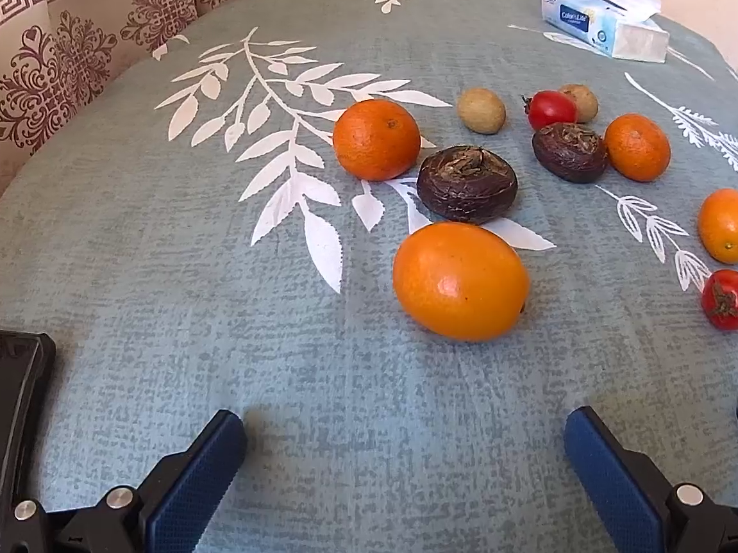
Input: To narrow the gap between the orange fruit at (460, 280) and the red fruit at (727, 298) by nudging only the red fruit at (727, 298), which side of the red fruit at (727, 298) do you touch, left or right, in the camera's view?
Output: Right.
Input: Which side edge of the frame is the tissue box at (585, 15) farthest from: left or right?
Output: Left.
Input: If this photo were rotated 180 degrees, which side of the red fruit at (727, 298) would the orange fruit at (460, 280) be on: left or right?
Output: Right.
